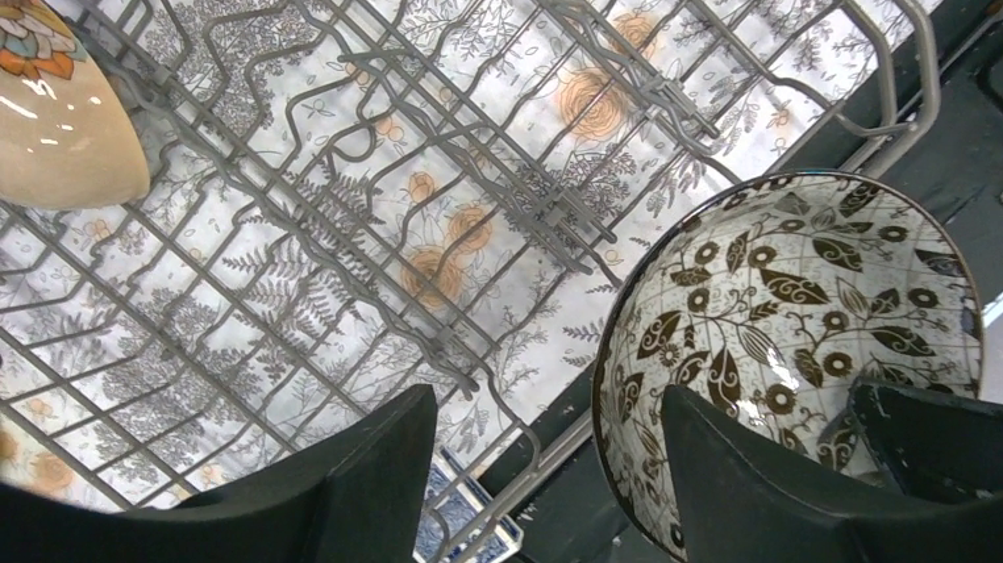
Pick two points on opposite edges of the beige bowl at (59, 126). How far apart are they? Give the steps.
Actual span ≈ 8.9 cm
Opposite edges: (75, 34), (75, 208)
Span in the image = 208 - 34 = 174 px
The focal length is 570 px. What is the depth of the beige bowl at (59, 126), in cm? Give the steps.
Depth = focal length · actual span / span in the image = 570 · 8.9 / 174 = 29.2 cm
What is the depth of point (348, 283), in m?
0.365
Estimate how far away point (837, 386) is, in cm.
19.1
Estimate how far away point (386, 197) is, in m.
0.355
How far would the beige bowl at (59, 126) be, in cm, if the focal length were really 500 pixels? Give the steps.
Depth = focal length · actual span / span in the image = 500 · 8.9 / 174 = 25.6 cm
